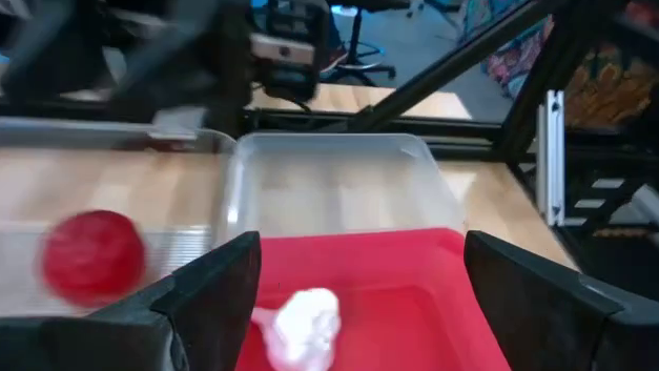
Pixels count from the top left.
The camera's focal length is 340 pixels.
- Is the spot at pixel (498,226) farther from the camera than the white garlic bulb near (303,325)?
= yes
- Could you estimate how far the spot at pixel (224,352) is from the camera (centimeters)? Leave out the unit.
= 8.0
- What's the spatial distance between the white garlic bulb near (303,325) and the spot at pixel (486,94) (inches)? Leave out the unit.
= 105.3
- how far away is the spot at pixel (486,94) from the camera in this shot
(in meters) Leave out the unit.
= 2.492
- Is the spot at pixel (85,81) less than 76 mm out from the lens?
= no
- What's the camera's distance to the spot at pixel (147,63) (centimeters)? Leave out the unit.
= 14.2
